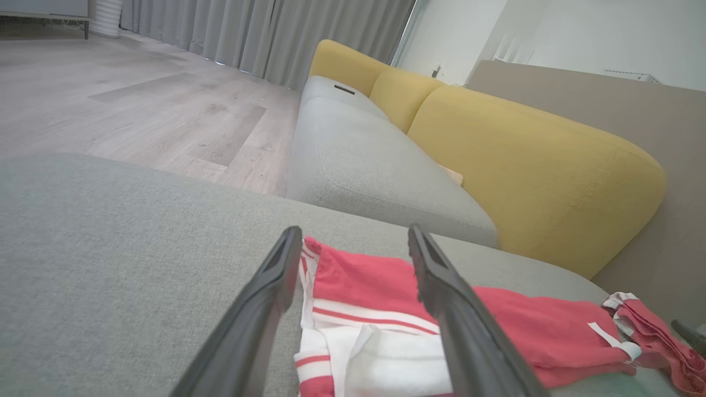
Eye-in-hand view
Compared with the grey seat at (375, 171), the pale wooden floor at (138, 111) is farther from the lens by 60.1 centimeters.
Compared with pixel (150, 145), pixel (166, 17) is farther from the lens by 179.3 centimeters.
Compared with pixel (91, 202), pixel (463, 260) is farther from the lens by 16.4 centimeters.
Compared with pixel (598, 210), pixel (190, 100) is farther from the lens by 103.6 centimeters.
From where the picture was taken, pixel (380, 31) is about 322.0 centimeters away.
From the grey seat at (375, 171) to the pale wooden floor at (138, 111) it is 131.7 centimeters.
